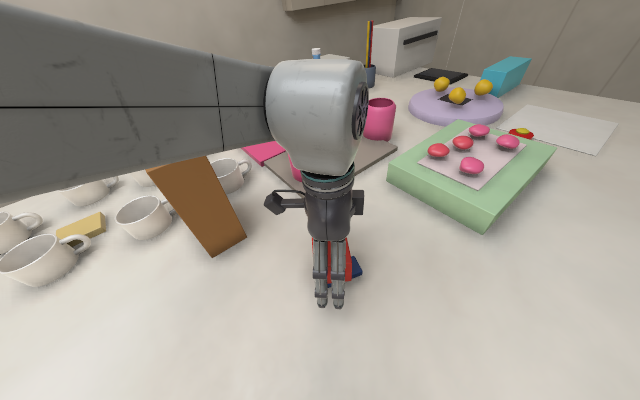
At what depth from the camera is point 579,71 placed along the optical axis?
1.490m

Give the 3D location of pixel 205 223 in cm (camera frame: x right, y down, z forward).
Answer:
(-20.8, 4.3, 40.7)

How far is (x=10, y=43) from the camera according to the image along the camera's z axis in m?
0.070

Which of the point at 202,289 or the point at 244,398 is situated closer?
the point at 244,398

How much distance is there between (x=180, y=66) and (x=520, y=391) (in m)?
0.475

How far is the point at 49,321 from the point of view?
393mm

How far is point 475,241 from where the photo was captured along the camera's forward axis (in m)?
0.436

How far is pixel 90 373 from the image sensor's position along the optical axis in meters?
0.331

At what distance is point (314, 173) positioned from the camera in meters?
0.224

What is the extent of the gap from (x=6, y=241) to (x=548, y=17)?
275.6 centimetres

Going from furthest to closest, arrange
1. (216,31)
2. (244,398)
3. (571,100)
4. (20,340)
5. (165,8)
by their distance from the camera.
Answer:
(216,31)
(165,8)
(571,100)
(20,340)
(244,398)

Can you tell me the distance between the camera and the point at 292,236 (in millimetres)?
483

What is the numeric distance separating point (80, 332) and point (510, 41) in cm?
264.7

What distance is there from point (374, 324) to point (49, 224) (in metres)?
0.825

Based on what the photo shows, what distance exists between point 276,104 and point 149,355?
0.419 m

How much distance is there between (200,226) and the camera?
0.403m

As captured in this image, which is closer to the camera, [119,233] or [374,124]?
[119,233]

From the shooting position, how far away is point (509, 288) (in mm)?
368

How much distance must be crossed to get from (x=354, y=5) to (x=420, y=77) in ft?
4.305

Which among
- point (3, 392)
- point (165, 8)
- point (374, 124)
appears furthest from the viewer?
point (165, 8)

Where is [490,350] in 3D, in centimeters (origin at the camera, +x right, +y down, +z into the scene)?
(23.6, 20.8, 31.1)

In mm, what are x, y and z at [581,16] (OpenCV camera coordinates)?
(1612, -1131, 1382)

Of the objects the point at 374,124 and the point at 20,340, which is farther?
the point at 374,124
